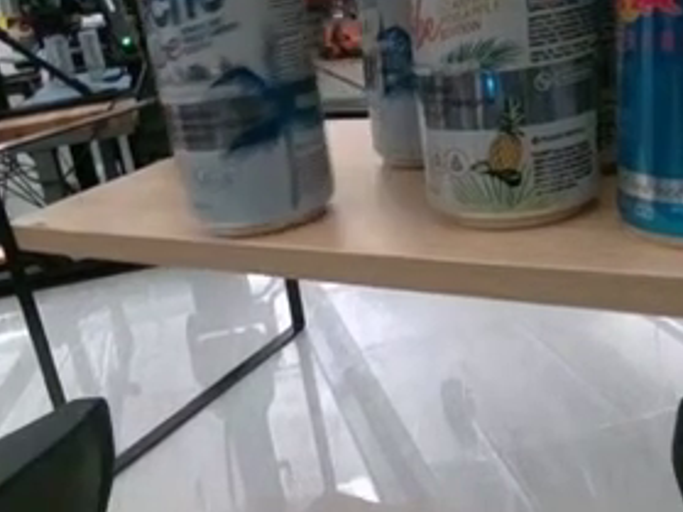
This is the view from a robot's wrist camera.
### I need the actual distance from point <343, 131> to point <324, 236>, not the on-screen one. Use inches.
Around 6 in, point to point.

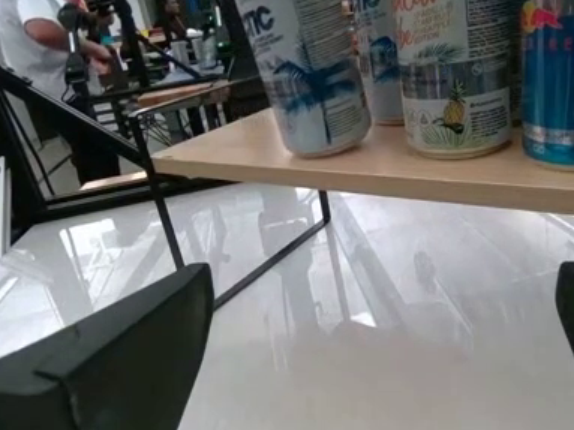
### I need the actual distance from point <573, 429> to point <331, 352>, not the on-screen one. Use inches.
Around 7 in, point to point.

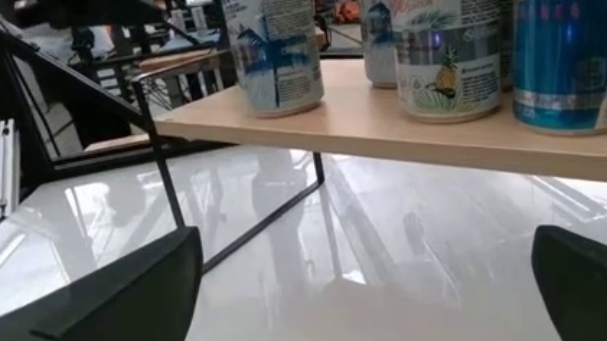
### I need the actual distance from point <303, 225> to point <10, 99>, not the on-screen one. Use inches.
Around 19 in, point to point.

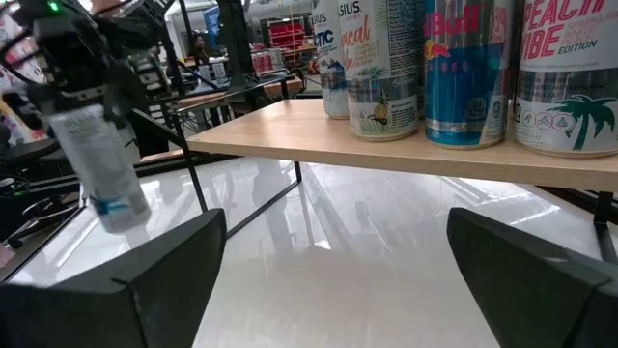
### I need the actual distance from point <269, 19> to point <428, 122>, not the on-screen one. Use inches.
Around 125 in, point to point.

